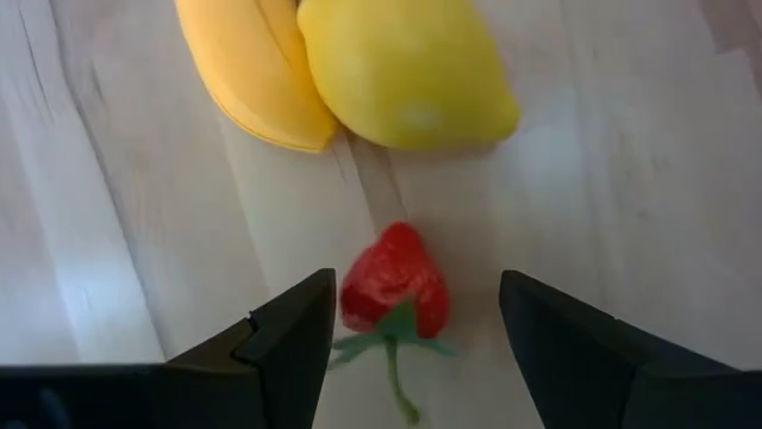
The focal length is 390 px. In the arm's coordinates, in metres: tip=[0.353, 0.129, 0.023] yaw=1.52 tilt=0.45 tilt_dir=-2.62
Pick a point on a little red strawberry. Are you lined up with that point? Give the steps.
Little red strawberry: at (395, 290)
Spot straight below the gripper: (419, 285)
Offset right in the image ≈ -0.006 m
Offset up in the image ≈ -0.001 m
Image right, in the arm's axes = (cos(yaw), sin(yaw)) = (cos(1.52), sin(1.52)) = (0.051, 0.999)
Image up, in the arm's axes = (-sin(yaw), cos(yaw)) = (-0.999, 0.051)
Move = offset right * image right + offset up * image up = -0.006 * (0.051, 0.999) + (-0.001) * (-0.999, 0.051) = (0.001, -0.006) m
Target = tip + move = (0.353, 0.129) + (0.001, -0.006) = (0.354, 0.123) m
Length of the move = sqrt(0.001^2 + (-0.006)^2) = 0.006 m
Lined up (within 0.02 m)? 0.006 < 0.02, so yes
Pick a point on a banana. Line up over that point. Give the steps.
Banana: at (251, 66)
Spot straight below the gripper: (419, 285)
Offset right in the image ≈ -0.042 m
Offset up in the image ≈ 0.060 m
Image right, in the arm's axes = (cos(yaw), sin(yaw)) = (cos(1.52), sin(1.52)) = (0.051, 0.999)
Image up, in the arm's axes = (-sin(yaw), cos(yaw)) = (-0.999, 0.051)
Move = offset right * image right + offset up * image up = -0.042 * (0.051, 0.999) + 0.060 * (-0.999, 0.051) = (-0.062, -0.039) m
Target = tip + move = (0.353, 0.129) + (-0.062, -0.039) = (0.291, 0.090) m
Length of the move = sqrt((-0.062)^2 + (-0.039)^2) = 0.073 m
Already lined up (within 0.02 m)? 0.073 >= 0.02, so no
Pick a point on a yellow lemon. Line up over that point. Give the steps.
Yellow lemon: at (407, 72)
Spot straight below the gripper: (419, 285)
Offset right in the image ≈ 0.001 m
Offset up in the image ≈ 0.052 m
Image right, in the arm's axes = (cos(yaw), sin(yaw)) = (cos(1.52), sin(1.52)) = (0.051, 0.999)
Image up, in the arm's axes = (-sin(yaw), cos(yaw)) = (-0.999, 0.051)
Move = offset right * image right + offset up * image up = 0.001 * (0.051, 0.999) + 0.052 * (-0.999, 0.051) = (-0.052, 0.004) m
Target = tip + move = (0.353, 0.129) + (-0.052, 0.004) = (0.301, 0.133) m
Length of the move = sqrt((-0.052)^2 + 0.004^2) = 0.052 m
Already lined up (within 0.02 m)? 0.052 >= 0.02, so no
